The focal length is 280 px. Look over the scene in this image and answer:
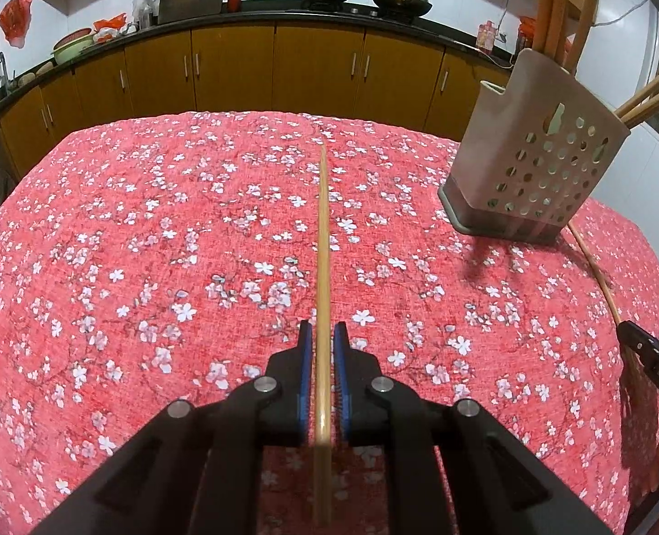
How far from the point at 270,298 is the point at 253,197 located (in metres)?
0.085

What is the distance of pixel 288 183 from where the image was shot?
0.203 m

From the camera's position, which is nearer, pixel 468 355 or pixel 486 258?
pixel 468 355

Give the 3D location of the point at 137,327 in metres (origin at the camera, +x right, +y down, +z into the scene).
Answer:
(-0.099, 0.031, 0.117)

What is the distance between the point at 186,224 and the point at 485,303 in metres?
0.198

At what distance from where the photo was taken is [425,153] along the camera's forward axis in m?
0.268

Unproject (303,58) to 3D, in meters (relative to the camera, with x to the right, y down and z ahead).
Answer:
(-0.105, -0.901, 0.961)

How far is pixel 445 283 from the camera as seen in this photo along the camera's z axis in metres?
0.162

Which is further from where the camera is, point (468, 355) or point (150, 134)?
point (150, 134)

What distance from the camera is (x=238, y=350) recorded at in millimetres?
121

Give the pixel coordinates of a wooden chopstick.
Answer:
(323,239)

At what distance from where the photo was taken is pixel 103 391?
0.092 meters

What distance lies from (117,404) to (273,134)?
0.257 m

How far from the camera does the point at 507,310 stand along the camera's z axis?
0.154 metres

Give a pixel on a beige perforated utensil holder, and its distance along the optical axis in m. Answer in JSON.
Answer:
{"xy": [537, 161], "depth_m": 0.141}

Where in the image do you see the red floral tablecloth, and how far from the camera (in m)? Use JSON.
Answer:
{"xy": [140, 262], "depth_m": 0.141}

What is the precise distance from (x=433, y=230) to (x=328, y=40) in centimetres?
117.2

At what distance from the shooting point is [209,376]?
0.363 feet

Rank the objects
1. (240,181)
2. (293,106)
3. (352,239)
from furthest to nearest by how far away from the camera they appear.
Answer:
1. (293,106)
2. (240,181)
3. (352,239)

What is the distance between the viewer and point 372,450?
100 millimetres
